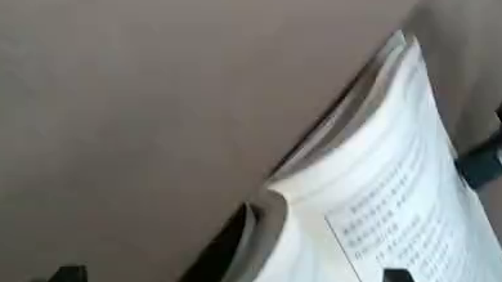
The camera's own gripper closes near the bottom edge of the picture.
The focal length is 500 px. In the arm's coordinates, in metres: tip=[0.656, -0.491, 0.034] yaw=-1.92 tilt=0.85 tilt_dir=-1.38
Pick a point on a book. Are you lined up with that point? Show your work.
Book: pixel (370, 197)
Going straight down, the gripper lands at: (238, 275)
Gap right in the picture ~ 0.081 m
Gap up in the picture ~ 0.031 m
Picture right, in the arm's axes = (cos(yaw), sin(yaw)) = (cos(-1.92), sin(-1.92)) = (-0.342, -0.940)
Picture up, in the arm's axes = (-sin(yaw), cos(yaw)) = (0.940, -0.342)
Move = gap right * picture right + gap up * picture up = 0.081 * (-0.342, -0.940) + 0.031 * (0.940, -0.342) = (0.001, -0.087) m
Goal = tip + move = (0.656, -0.491) + (0.001, -0.087) = (0.657, -0.578) m
Distance to move = sqrt(0.001**2 + (-0.087)**2) = 0.087 m
Lined up (within 0.02 m)? 0.087 >= 0.02, so no
